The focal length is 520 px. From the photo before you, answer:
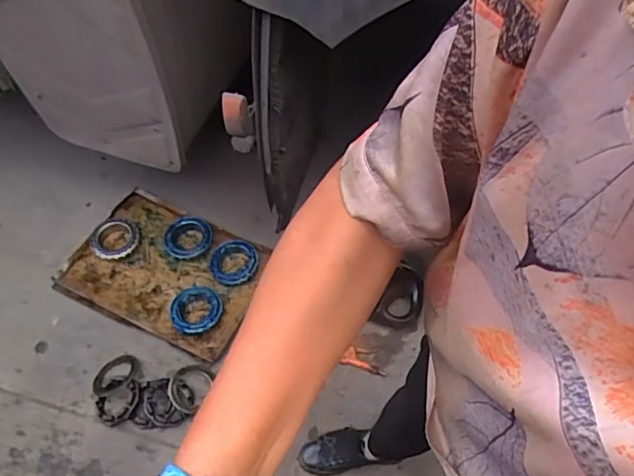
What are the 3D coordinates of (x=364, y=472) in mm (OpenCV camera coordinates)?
(117, 572, 1272)

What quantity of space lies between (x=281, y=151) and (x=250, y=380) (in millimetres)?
904

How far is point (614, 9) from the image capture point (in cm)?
18.4

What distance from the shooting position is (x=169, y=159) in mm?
1254

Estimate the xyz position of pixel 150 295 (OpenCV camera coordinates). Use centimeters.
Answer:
(-47.2, 16.4, 150.8)

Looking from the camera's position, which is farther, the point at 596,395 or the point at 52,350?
the point at 52,350

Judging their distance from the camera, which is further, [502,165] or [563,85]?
[502,165]

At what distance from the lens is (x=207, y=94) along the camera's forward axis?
57.78 inches

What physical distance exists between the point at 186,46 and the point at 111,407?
90.2 cm

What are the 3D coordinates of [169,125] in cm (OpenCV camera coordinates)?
(-32.2, -24.5, 116.0)

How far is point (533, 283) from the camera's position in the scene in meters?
0.226

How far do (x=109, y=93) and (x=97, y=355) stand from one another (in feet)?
2.278

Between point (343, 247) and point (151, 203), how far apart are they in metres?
1.476

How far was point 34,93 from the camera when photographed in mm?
1246

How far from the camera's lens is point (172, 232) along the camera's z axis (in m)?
1.639

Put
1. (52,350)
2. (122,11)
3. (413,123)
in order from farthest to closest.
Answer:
(52,350)
(122,11)
(413,123)

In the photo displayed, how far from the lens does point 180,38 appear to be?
3.923 ft

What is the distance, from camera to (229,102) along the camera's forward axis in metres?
1.014

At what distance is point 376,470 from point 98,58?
3.637 feet

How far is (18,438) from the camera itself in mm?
1328

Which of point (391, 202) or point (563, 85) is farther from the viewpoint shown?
point (391, 202)

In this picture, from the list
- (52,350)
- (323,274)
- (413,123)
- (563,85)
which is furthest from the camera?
(52,350)

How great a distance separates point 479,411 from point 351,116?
1.348 m
